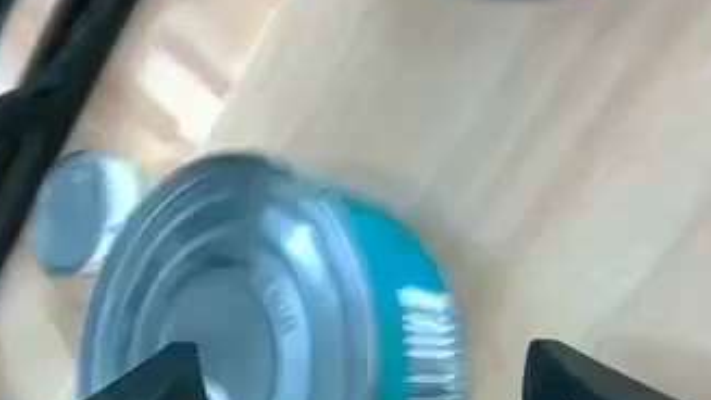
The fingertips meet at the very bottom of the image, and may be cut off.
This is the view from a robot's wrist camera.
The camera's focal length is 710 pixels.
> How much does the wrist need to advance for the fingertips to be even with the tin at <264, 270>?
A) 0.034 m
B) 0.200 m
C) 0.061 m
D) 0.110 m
A
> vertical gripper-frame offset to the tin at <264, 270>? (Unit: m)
up: 0.005 m
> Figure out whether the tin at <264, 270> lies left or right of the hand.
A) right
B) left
B
